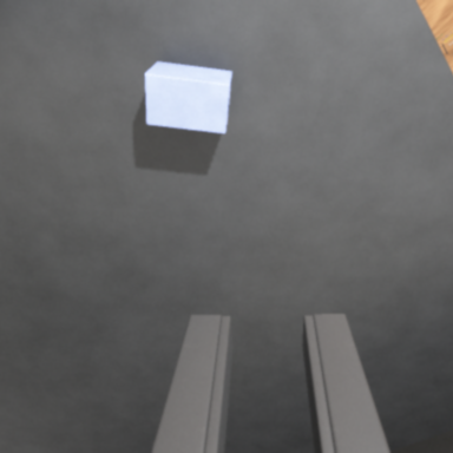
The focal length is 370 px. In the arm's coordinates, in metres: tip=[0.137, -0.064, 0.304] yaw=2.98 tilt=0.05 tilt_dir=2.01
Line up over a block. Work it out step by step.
Block: at (188, 97)
Going straight down, the gripper lands at: (254, 74)
Error right in the picture ≈ -0.060 m
Error up in the picture ≈ -0.006 m
Picture right, in the arm's axes = (cos(yaw), sin(yaw)) = (cos(2.98), sin(2.98)) = (-0.987, 0.161)
Picture up, in the arm's axes = (-sin(yaw), cos(yaw)) = (-0.161, -0.987)
Move = error right · picture right + error up · picture up = -0.060 · (-0.987, 0.161) + (-0.006) · (-0.161, -0.987) = (0.060, -0.004) m
Goal = tip + move = (0.137, -0.064) + (0.060, -0.004) = (0.197, -0.068) m
Distance to move = √(0.060² + (-0.004)²) = 0.060 m
Lined up to begin with (within 0.02 m)? 0.060 ≥ 0.02, so no
